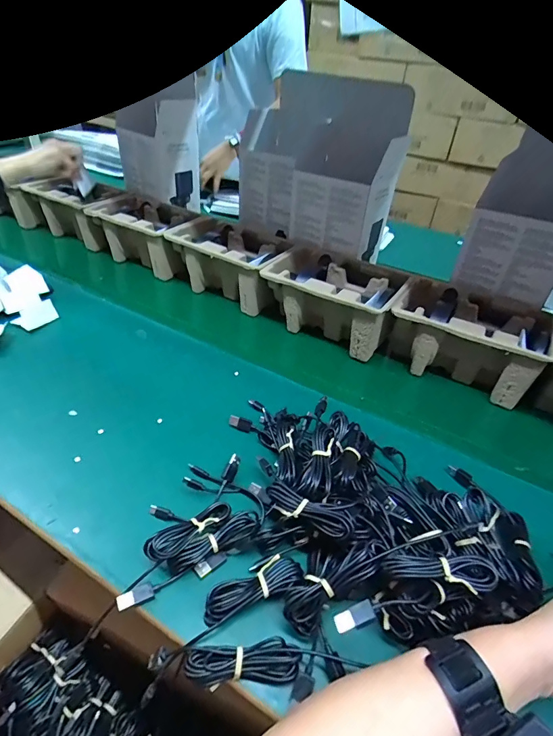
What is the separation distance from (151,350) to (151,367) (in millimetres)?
45

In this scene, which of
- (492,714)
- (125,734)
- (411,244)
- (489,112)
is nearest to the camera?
(492,714)

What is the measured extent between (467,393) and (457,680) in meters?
0.438

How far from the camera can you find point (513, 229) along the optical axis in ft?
1.905

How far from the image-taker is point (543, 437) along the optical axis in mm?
576

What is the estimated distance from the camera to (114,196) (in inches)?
36.46

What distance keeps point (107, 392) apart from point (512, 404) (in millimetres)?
591

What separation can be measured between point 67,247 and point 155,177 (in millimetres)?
311

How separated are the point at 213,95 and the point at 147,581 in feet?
4.502

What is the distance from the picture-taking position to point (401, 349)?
653 mm

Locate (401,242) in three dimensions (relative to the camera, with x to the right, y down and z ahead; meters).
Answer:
(0.344, -0.348, 1.090)

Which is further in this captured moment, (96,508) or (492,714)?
(96,508)

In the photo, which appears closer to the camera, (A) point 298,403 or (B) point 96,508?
(B) point 96,508

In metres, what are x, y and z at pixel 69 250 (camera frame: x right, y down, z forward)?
(-0.528, -0.301, 1.006)

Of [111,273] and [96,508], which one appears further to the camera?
[111,273]

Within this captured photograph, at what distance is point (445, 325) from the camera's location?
0.561 metres

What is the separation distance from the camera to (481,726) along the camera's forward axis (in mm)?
255

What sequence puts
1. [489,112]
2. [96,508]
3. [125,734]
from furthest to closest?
[489,112]
[125,734]
[96,508]

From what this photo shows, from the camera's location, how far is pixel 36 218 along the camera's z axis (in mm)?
974

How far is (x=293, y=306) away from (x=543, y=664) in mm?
534

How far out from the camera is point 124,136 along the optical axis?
886mm

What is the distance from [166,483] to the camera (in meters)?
0.458

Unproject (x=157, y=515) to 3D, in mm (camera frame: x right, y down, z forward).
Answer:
(-126, 157, 420)
